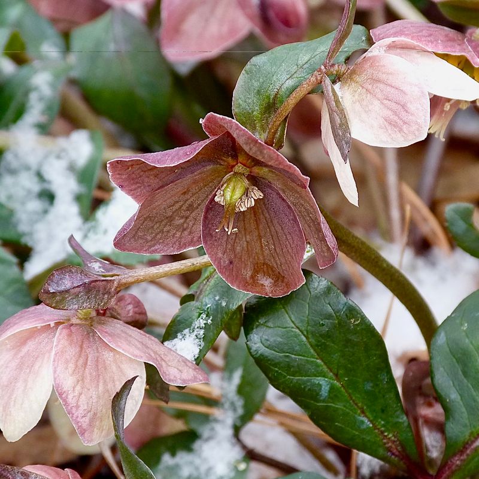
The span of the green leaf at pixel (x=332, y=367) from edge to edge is 1 in.
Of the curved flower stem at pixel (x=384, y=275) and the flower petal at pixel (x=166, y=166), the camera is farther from the curved flower stem.
